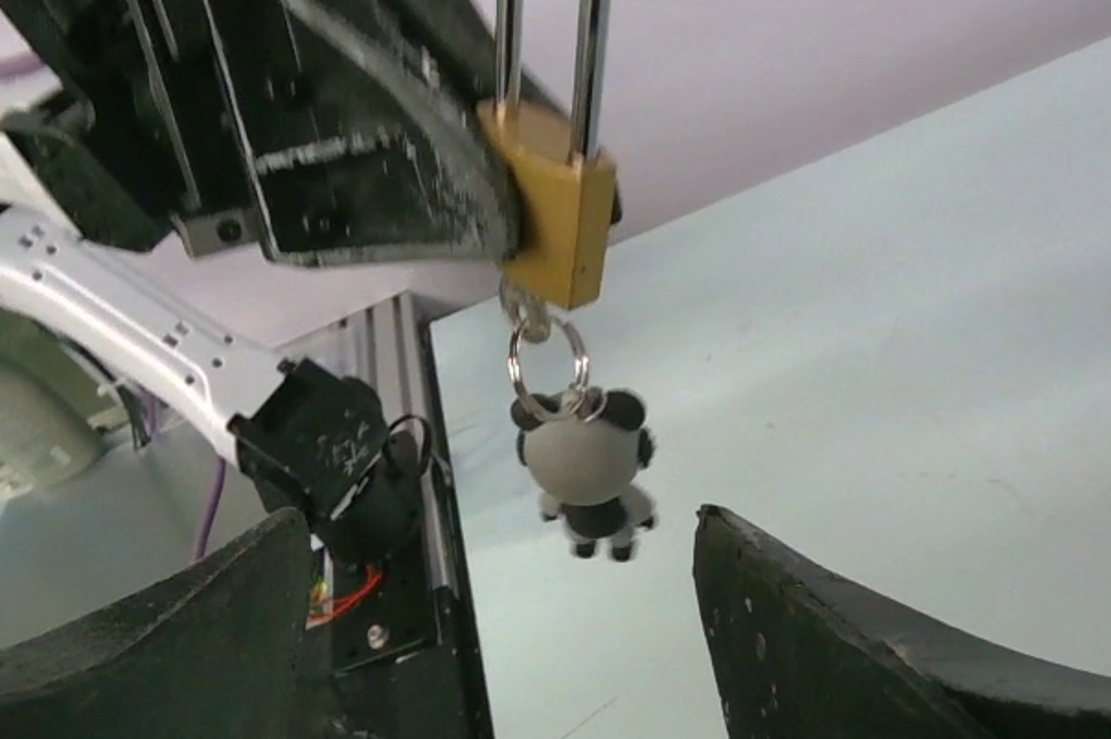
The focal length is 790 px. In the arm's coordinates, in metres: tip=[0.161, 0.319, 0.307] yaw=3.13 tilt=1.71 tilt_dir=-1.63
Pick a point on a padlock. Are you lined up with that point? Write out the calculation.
Padlock: at (560, 166)
Where the gripper would land if lowered straight down: below the image
Gap right in the image ≈ 0.030 m
Gap up in the image ≈ 0.019 m
Image right, in the arm's axes = (cos(yaw), sin(yaw)) = (cos(3.13), sin(3.13)) = (-1.000, 0.012)
Image up, in the arm's axes = (-sin(yaw), cos(yaw)) = (-0.012, -1.000)
Move = gap right * image right + gap up * image up = 0.030 * (-1.000, 0.012) + 0.019 * (-0.012, -1.000) = (-0.030, -0.019) m
New position = tip + move = (0.161, 0.319) + (-0.030, -0.019) = (0.131, 0.300) m
Distance to move = sqrt((-0.030)^2 + (-0.019)^2) = 0.036 m
Lined up (within 0.02 m)? 0.036 >= 0.02, so no
